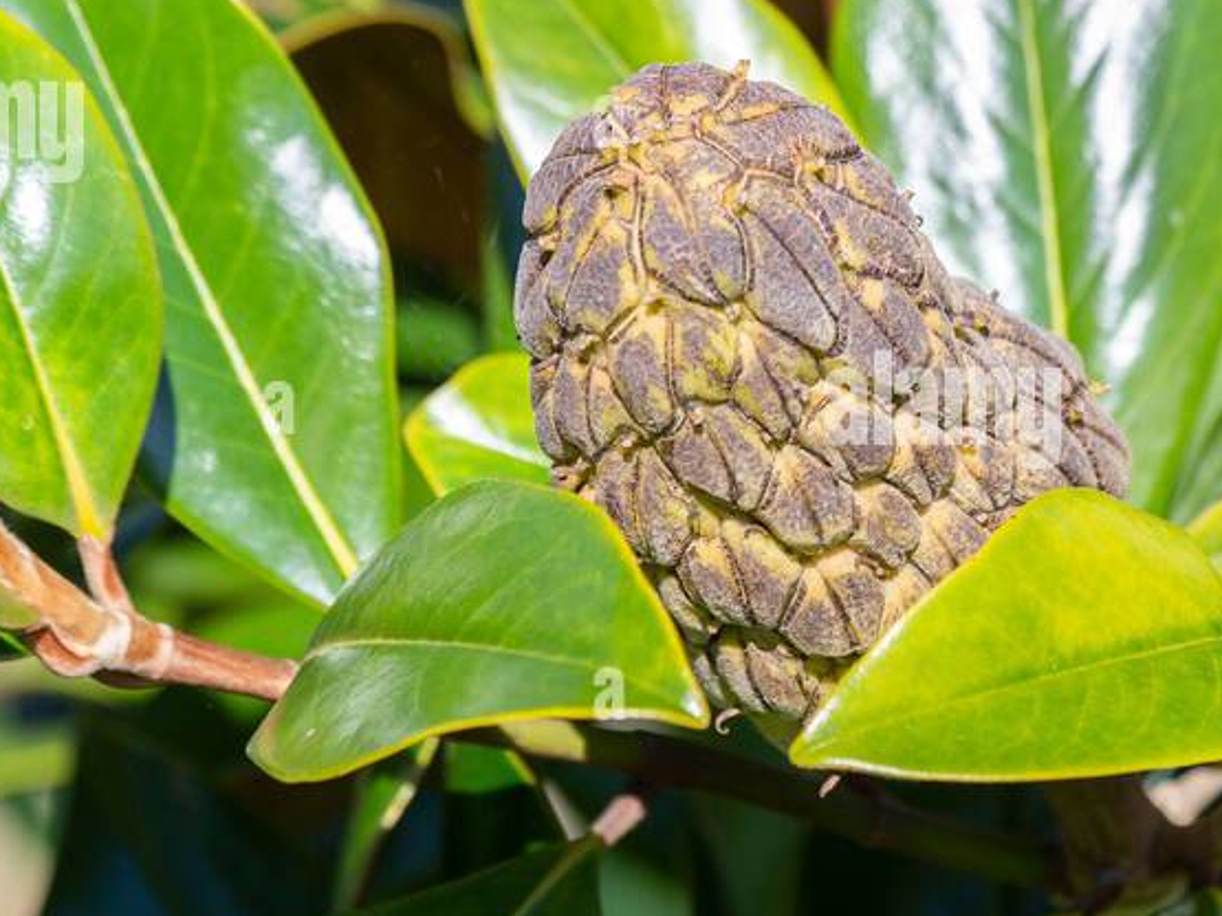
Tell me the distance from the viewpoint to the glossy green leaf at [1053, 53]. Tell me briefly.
50.6 centimeters or so.

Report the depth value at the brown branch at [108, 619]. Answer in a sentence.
That's 43.1 centimeters.

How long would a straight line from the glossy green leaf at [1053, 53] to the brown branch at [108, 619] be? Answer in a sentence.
That's roughly 16.2 centimeters.

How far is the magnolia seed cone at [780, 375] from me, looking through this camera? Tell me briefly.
Looks like 39.9 centimeters.

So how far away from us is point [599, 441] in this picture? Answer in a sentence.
That's 40.6 centimeters.

